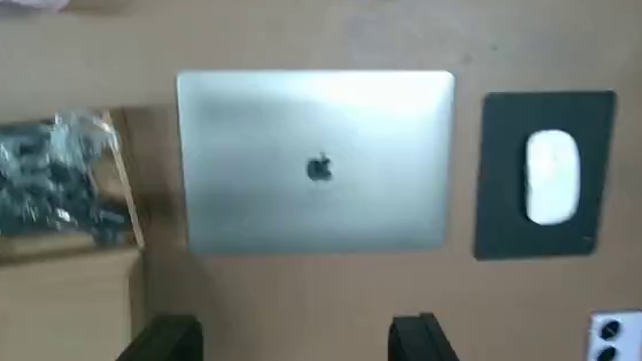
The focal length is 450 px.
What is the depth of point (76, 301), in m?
0.479
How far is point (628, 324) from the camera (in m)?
0.595
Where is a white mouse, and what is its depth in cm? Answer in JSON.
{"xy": [551, 176], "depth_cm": 51.5}
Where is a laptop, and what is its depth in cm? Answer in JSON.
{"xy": [316, 162], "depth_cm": 51.2}
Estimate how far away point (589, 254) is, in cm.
56.8
